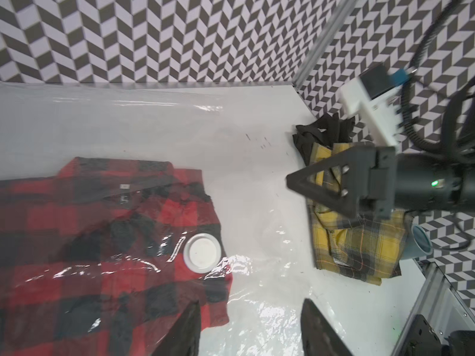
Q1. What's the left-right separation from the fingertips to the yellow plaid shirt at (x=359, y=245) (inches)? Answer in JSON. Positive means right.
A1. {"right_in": 10.8}

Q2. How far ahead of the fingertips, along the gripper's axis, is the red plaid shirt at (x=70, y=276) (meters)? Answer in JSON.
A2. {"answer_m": 0.097}

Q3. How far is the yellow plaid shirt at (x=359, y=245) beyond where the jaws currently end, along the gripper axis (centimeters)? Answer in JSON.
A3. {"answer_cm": 26.4}

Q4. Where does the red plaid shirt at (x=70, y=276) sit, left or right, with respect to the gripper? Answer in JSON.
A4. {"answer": "left"}

